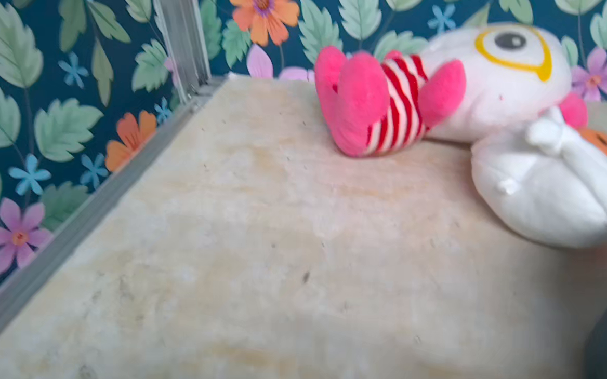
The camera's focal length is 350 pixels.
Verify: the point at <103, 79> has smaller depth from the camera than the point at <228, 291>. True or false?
false

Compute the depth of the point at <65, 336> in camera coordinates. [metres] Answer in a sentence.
From where the picture was taken, the point at <65, 336> is about 0.193 m away.

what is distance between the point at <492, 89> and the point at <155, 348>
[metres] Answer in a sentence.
The actual distance between the point at <492, 89> and the point at <155, 348> is close to 0.264 m.

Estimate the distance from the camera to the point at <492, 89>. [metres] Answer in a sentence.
In camera coordinates, the point at <492, 89> has a depth of 0.246 m.

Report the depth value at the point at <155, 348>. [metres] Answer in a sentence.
As far as I can tell, the point at <155, 348> is 0.185 m from the camera.

